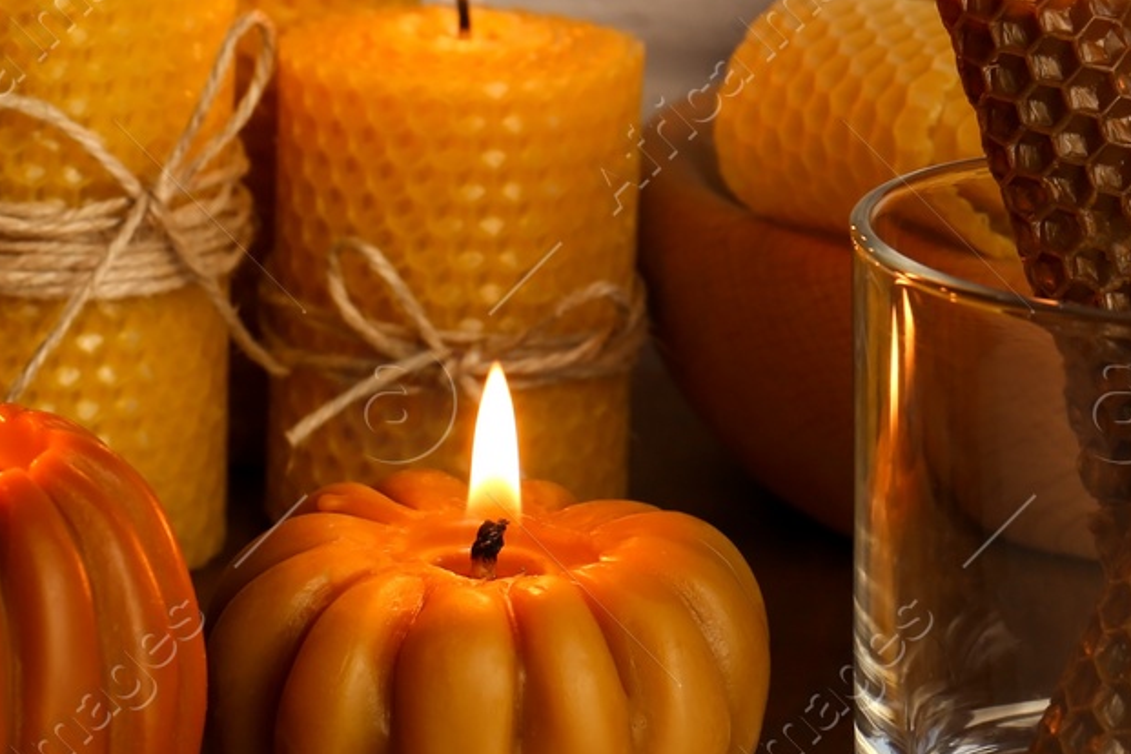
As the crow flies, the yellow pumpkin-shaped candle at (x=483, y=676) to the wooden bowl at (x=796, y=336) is 99 millimetres.
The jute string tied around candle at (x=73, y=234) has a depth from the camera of 566 millimetres.
